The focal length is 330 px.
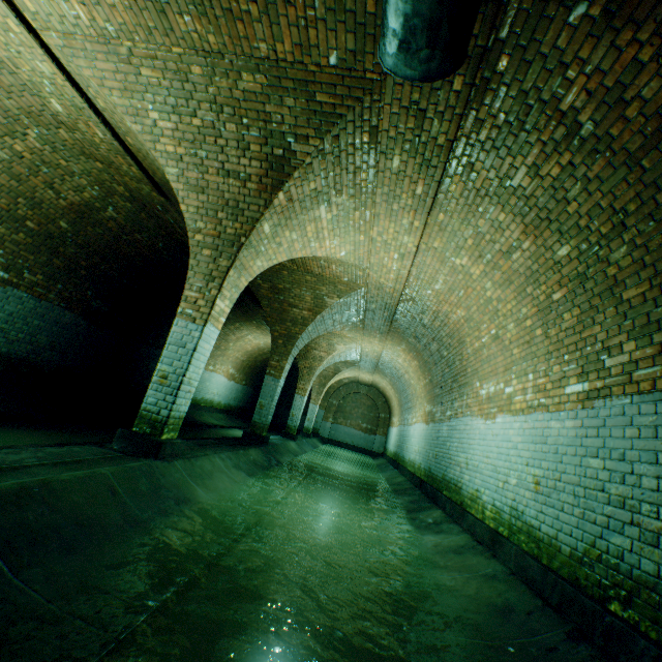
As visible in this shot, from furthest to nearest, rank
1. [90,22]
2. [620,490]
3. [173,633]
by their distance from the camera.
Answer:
[90,22] > [620,490] > [173,633]

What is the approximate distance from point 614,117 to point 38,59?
633 centimetres

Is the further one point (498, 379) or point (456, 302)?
point (456, 302)

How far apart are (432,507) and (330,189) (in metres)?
6.40

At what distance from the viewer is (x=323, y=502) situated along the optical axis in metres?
6.57

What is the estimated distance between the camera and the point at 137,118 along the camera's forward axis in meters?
4.40

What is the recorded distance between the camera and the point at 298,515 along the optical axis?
522 centimetres

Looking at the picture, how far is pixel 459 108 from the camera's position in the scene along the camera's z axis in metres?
3.31

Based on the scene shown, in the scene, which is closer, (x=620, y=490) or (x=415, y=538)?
(x=620, y=490)

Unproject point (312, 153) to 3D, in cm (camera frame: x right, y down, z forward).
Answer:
(-23, -221, 412)

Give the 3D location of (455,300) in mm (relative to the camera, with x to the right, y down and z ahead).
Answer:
(2462, -603, 6539)

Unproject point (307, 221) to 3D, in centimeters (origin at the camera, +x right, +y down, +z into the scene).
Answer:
(-37, -176, 533)

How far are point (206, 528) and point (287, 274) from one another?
20.5 feet

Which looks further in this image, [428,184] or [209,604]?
[428,184]

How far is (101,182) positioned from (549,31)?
7430 millimetres

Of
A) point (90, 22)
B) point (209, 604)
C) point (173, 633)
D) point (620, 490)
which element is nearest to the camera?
point (173, 633)

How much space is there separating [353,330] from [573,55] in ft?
30.8

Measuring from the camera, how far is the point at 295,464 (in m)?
9.30

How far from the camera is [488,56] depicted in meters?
2.92

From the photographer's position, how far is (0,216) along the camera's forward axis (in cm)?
611

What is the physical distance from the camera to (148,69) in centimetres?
392

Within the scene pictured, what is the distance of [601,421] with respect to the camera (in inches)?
120

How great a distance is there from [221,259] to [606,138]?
175 inches
